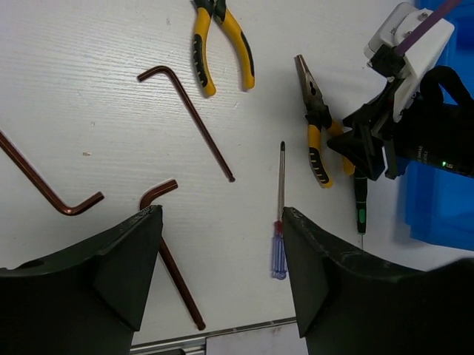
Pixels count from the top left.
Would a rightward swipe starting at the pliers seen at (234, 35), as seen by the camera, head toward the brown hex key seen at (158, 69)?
no
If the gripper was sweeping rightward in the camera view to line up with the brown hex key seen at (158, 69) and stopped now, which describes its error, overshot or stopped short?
overshot
